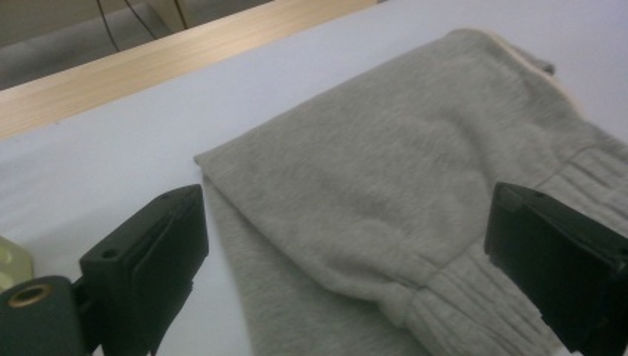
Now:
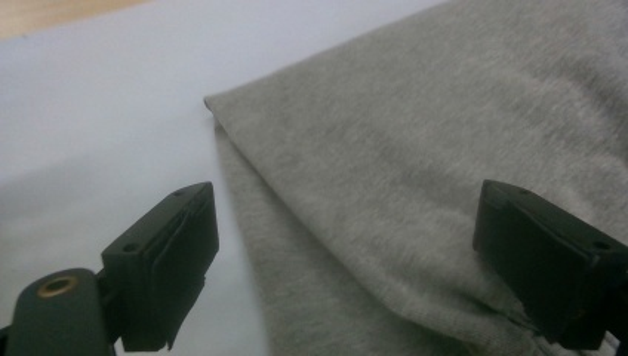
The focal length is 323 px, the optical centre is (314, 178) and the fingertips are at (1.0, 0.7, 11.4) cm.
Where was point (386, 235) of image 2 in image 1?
[325, 240]
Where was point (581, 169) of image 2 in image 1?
[458, 181]
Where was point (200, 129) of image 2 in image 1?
[191, 179]
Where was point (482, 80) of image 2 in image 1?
[391, 126]
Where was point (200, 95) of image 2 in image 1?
[191, 155]
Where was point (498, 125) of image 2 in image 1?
[403, 156]
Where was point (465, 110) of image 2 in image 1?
[379, 148]
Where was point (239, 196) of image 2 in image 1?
[222, 224]
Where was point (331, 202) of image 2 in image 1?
[286, 221]
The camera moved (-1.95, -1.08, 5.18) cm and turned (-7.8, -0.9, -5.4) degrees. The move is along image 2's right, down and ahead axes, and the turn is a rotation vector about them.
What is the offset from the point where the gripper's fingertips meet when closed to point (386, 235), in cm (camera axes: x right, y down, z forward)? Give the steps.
Match in image 1: (325, 240)
Lens distortion: small
Without the rotation = (325, 240) rotated by (7.8, 0.9, 5.4) degrees = (326, 196)
Disparity in x = 326 − 386 = -60 px
Pixels from centre = 326 − 314 = 12 px
Depth = (focal length × move right − pixels from centre × move ahead) / disparity = (323 × (-1.95) − 12 × 5.18) / (-60) = (-629.85 − 62.16) / (-60) = -692.01 / (-60) = 11.5 cm
Right of the camera = (x − centre x) × depth / focal length = (386 − 314) × 11.5 / 323 = 2.6 cm
Down from the camera = (y − centre y) × depth / focal length = (235 − 178) × 11.5 / 323 = 2.0 cm
Offset = (right, down, depth) − fingertips = (2.6, 2.0, 11.5) − (1.0, 0.7, 11.4) = (1.6, 1.3, 0.1) cm
Would the fingertips close on that exact spot? maybe
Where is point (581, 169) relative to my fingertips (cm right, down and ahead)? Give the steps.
Match in image 1: (458, 181)
Lens distortion: small
Without the rotation = (458, 181) rotated by (7.8, 0.9, 5.4) degrees = (466, 151)
Disparity in x = 466 − 581 = -115 px
Pixels from centre = 466 − 314 = 152 px
Depth = (focal length × move right − pixels from centre × move ahead) / disparity = (323 × (-1.95) − 152 × 5.18) / (-115) = (-629.85 − 787.36) / (-115) = -1417.21 / (-115) = 12.3 cm
Right of the camera = (x − centre x) × depth / focal length = (581 − 314) × 12.3 / 323 = 10.2 cm
Down from the camera = (y − centre y) × depth / focal length = (169 − 178) × 12.3 / 323 = -0.3 cm
Offset = (right, down, depth) − fingertips = (10.2, -0.3, 12.3) − (1.0, 0.7, 11.4) = (9.2, -1.0, 0.9) cm
Would the fingertips close on that exact spot? no
